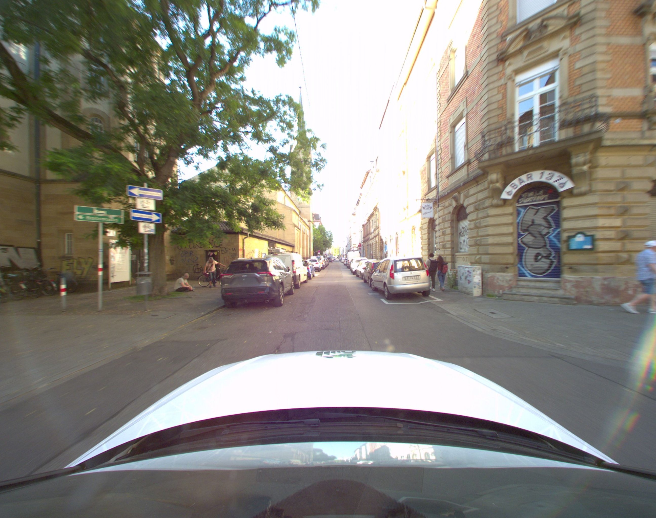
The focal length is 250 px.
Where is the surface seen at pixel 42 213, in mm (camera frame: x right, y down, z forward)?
(-13490, -2002, 11408)

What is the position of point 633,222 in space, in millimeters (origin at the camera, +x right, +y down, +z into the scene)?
(8573, -992, 7005)

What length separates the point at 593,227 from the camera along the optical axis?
7076 mm

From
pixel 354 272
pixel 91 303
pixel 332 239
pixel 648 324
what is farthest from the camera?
pixel 332 239

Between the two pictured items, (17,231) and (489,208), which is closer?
(489,208)

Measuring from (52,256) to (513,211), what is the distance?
19.7 m

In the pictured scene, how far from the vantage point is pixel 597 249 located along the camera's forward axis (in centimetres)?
702

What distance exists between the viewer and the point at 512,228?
27.8 feet

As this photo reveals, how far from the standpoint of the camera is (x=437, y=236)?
45.3ft

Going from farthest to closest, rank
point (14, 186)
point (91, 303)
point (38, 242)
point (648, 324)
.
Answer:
point (38, 242) > point (14, 186) > point (91, 303) > point (648, 324)

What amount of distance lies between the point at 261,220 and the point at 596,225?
34.8ft

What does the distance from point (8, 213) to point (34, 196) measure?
1266 mm

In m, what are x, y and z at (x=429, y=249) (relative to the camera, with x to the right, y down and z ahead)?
(6.05, -0.53, 15.41)

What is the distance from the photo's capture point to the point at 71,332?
5324 millimetres

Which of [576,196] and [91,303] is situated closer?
[576,196]

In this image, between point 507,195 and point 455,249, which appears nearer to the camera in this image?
point 507,195

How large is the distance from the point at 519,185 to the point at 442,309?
480cm

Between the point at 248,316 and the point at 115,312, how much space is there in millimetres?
3841

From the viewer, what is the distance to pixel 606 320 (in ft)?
18.2

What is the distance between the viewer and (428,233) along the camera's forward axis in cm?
1514

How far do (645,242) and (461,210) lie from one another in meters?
5.89

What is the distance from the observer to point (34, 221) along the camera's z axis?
1123cm

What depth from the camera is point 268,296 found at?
7.48 metres
